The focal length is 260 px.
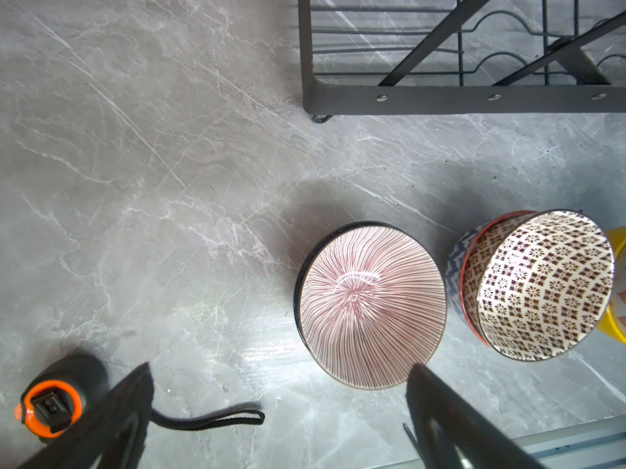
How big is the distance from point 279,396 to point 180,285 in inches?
5.65

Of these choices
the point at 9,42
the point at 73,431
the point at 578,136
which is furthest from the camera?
the point at 578,136

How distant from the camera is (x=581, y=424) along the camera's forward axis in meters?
0.34

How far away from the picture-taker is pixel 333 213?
26.8 centimetres

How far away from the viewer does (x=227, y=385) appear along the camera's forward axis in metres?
0.25

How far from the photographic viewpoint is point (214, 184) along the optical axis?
0.24m

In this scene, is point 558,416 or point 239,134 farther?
point 558,416

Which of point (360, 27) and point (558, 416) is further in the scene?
point (558, 416)

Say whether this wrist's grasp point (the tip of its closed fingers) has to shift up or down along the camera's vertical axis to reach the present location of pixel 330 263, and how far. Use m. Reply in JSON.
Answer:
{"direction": "up", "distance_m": 0.026}

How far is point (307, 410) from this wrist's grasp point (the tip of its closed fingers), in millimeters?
214

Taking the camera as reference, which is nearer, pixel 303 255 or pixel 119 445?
pixel 119 445

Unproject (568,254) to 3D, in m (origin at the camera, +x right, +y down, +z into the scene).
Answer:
(0.219, 0.016, 0.257)

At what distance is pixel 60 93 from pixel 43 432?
268 millimetres

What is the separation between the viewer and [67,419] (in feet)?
0.63

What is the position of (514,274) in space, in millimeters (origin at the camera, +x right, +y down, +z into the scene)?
(196, 37, 286)

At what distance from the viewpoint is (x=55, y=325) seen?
0.22 metres

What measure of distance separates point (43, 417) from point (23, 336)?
0.237ft

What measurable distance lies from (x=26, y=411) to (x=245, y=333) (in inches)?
7.02

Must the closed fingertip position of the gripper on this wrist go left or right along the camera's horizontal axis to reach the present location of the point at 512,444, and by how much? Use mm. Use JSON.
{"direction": "right", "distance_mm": 59}

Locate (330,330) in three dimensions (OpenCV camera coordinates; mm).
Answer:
(13, 76, 230)

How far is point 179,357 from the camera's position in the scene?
0.793 feet

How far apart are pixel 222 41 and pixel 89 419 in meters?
0.28

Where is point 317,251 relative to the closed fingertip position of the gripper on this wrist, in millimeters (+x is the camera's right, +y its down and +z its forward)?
(14, -37, 110)

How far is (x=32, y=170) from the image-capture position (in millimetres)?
205

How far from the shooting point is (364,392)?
11.22 inches

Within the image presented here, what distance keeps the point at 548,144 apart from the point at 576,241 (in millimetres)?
125

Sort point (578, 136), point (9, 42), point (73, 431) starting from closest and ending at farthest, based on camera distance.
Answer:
point (73, 431)
point (9, 42)
point (578, 136)
